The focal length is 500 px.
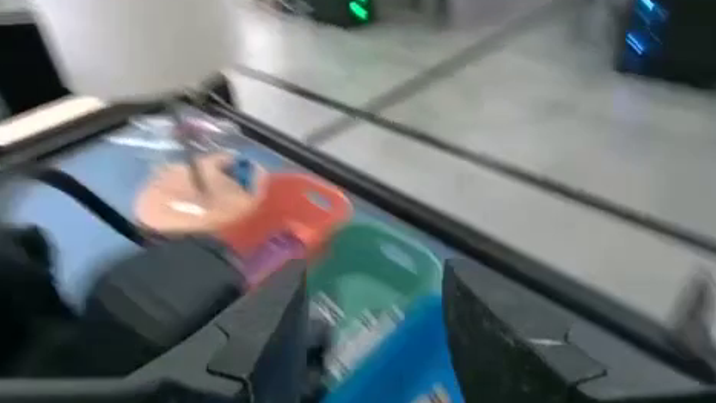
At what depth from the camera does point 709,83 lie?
239.7 centimetres

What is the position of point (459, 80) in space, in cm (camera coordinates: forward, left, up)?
(270.9, -53.9, 65.1)

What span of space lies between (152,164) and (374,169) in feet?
4.930

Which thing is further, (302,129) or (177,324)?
(302,129)

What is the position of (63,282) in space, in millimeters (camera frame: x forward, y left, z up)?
(462, 285, -79)

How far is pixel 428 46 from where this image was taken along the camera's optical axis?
3116 mm

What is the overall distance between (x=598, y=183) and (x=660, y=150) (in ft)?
1.188

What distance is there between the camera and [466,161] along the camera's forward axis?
6.836 feet

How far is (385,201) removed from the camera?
505 millimetres

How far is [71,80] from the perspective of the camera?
0.387m

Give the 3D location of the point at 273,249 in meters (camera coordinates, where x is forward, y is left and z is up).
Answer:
(0.463, 0.079, -0.044)

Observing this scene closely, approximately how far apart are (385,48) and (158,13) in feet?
9.669

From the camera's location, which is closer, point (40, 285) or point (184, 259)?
point (184, 259)

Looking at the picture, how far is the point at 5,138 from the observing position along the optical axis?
67.0cm

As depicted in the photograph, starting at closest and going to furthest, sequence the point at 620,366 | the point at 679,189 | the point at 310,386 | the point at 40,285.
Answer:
the point at 620,366 → the point at 40,285 → the point at 310,386 → the point at 679,189

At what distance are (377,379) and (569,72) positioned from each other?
2.737 meters

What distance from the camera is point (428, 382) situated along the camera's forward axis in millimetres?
349

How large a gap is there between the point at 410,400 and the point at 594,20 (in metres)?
3.348

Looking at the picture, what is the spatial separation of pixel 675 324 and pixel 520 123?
6.781 feet

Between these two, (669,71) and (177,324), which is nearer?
(177,324)

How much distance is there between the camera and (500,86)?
2619mm

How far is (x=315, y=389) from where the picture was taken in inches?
9.60

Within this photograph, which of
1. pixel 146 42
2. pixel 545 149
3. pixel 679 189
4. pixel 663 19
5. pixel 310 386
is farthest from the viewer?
pixel 663 19
